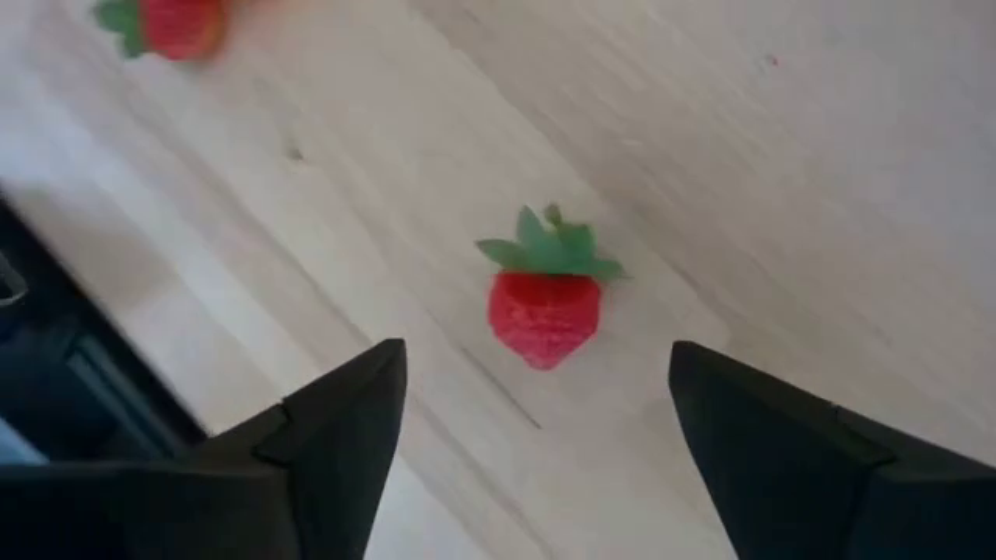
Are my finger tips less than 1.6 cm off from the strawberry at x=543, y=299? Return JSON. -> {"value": false}
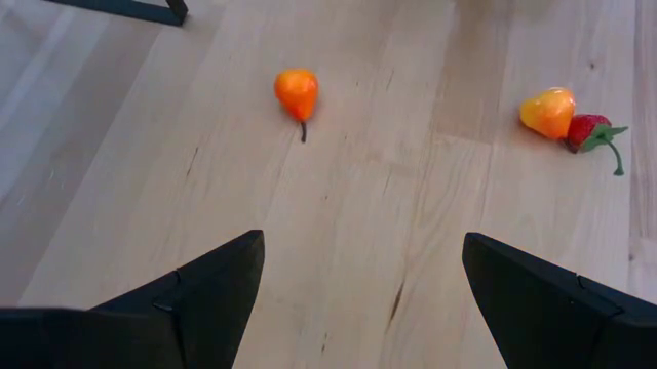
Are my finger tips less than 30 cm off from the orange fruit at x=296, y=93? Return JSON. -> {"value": true}
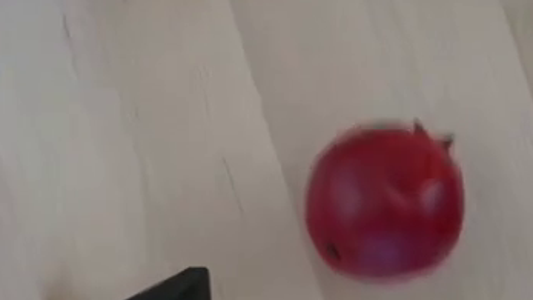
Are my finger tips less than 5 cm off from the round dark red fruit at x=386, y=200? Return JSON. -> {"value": true}
